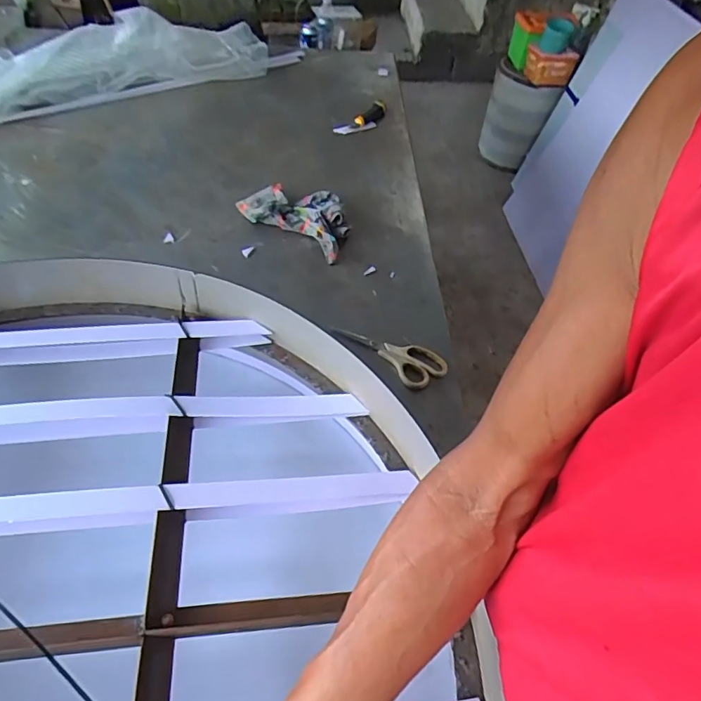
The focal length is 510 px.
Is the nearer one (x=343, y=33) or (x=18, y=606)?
(x=18, y=606)

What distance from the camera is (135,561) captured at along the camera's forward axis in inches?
21.79

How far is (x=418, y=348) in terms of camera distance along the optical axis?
0.817 meters

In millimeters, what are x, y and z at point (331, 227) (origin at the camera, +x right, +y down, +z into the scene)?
(-36, -238, 1001)

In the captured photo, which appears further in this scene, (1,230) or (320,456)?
(1,230)

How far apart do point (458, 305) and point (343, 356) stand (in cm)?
148.5

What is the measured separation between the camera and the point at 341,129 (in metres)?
1.347

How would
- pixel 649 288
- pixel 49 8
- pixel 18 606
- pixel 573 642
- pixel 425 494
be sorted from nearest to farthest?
1. pixel 649 288
2. pixel 573 642
3. pixel 425 494
4. pixel 18 606
5. pixel 49 8

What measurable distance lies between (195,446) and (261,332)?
0.172 meters

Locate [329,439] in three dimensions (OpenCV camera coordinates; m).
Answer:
(-0.029, 0.121, 0.697)

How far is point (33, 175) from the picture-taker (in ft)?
3.406

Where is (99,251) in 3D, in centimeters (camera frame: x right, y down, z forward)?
(-46.1, -18.1, 93.7)

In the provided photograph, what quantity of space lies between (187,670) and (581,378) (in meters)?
0.475

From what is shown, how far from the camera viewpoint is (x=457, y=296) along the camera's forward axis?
2.064 metres

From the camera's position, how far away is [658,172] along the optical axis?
23.2 centimetres

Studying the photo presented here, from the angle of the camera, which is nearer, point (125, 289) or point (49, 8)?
point (125, 289)

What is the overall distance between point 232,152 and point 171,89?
36.5 centimetres

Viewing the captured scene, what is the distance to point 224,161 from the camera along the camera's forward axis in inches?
46.71

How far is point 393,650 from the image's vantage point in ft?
1.168

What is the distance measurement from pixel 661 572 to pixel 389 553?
189 millimetres

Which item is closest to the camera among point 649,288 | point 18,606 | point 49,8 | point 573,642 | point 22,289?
point 649,288

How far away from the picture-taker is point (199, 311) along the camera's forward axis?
0.727 m

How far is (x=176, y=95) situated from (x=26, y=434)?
1.147m
